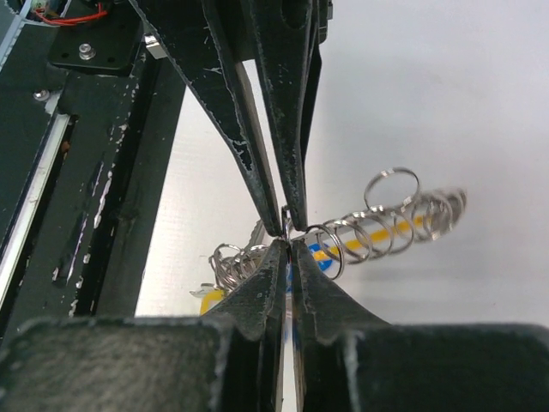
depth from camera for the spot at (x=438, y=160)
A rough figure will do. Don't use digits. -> Thirty-one centimetres.
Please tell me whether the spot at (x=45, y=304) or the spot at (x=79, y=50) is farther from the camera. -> The spot at (x=79, y=50).
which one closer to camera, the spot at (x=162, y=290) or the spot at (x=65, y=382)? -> The spot at (x=65, y=382).
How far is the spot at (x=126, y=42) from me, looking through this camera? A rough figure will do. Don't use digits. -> Thirty-four centimetres.
